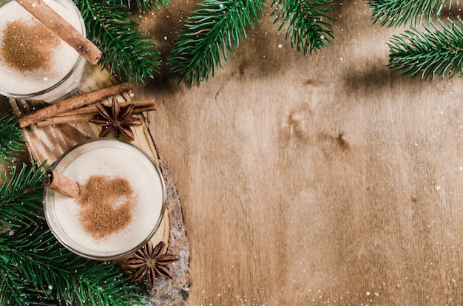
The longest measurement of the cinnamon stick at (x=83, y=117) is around 83 mm.
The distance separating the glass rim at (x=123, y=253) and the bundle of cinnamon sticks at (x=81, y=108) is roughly 106 mm.
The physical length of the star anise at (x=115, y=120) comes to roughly 33 mm.
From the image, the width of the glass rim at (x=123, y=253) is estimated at 81 mm.
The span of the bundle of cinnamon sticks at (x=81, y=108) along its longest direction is 94 mm.
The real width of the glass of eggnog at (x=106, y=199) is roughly 80 mm.
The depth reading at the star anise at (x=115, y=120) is 458 mm.
